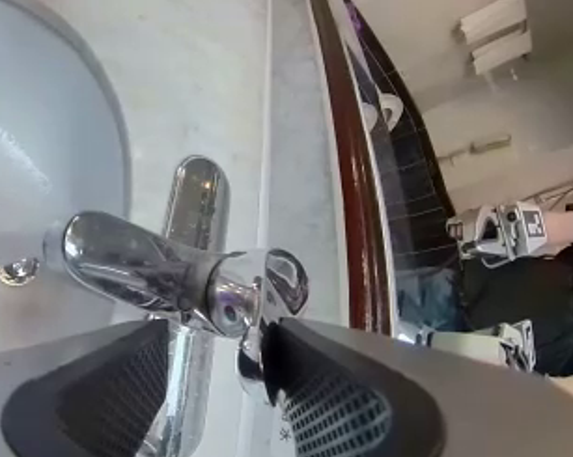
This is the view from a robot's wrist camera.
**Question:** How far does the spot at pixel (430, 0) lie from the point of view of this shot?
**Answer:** Somewhere near 99.6 centimeters.

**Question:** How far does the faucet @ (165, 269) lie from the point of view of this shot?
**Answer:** Somewhere near 13.5 centimeters.

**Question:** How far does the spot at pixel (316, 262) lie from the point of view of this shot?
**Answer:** Somewhere near 26.6 centimeters.

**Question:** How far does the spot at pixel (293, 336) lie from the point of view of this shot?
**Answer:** Somewhere near 10.2 centimeters.

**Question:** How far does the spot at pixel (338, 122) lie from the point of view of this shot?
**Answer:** Somewhere near 29.6 centimeters.

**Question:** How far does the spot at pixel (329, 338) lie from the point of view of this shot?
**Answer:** Somewhere near 9.5 centimeters.

